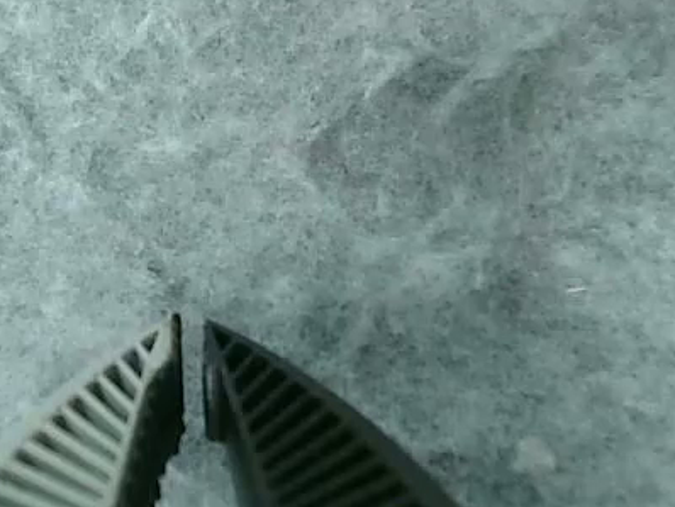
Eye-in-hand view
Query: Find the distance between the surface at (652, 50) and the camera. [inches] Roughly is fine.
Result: 7 in.
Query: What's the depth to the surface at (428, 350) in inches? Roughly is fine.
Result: 7 in.
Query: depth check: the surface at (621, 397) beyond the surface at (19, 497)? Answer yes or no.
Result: Yes.
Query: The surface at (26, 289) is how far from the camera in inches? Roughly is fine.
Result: 7 in.
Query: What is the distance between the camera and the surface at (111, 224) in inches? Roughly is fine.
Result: 7 in.
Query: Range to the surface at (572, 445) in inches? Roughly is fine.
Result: 7 in.
